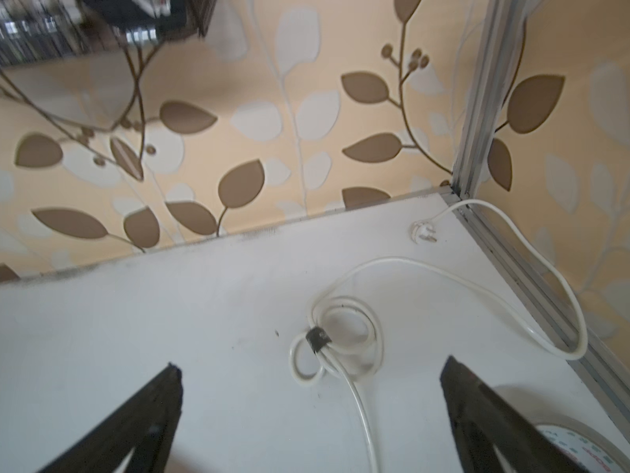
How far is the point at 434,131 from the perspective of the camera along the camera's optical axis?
483 millimetres

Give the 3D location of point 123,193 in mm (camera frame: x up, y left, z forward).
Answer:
(71, 338, 459)

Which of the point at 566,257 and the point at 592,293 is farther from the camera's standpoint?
the point at 566,257

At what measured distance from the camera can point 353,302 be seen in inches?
14.99

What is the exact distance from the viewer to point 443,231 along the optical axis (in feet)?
1.47

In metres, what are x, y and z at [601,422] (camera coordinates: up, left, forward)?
(-0.161, -0.265, 0.252)

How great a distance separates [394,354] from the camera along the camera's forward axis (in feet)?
1.06

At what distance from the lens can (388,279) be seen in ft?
1.31

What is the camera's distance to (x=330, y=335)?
1.150 ft

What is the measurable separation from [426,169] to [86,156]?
0.60m

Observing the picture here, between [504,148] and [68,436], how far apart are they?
2.274 ft

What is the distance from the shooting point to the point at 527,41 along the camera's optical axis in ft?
1.09

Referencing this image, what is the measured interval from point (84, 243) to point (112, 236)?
5.3cm

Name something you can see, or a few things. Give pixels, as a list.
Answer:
- tape roll (564,446)

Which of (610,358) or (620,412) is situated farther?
(610,358)

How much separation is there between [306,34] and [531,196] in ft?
1.25

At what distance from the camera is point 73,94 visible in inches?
14.27

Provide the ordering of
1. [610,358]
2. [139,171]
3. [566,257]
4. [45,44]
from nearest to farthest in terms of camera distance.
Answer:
1. [45,44]
2. [610,358]
3. [566,257]
4. [139,171]
